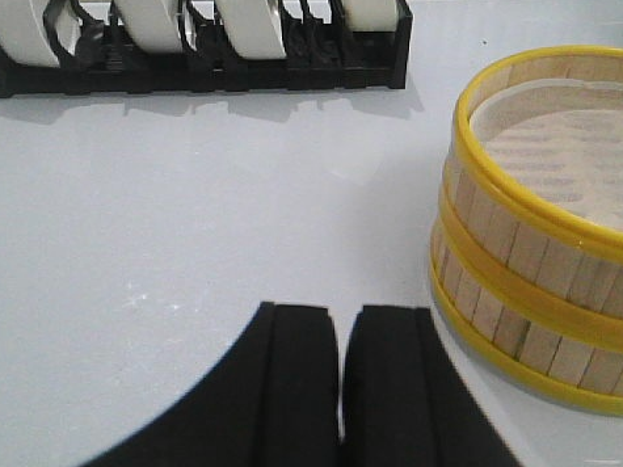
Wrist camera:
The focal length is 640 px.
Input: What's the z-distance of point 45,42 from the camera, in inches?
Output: Maybe 23.5 in.
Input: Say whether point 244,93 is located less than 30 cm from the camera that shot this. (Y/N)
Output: N.
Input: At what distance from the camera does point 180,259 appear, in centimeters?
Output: Its depth is about 46.6 cm.
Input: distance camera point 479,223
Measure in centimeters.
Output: 36.1 cm from the camera.
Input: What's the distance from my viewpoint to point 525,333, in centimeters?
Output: It's 36.8 cm away.
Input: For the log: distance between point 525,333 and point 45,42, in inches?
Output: 19.3 in
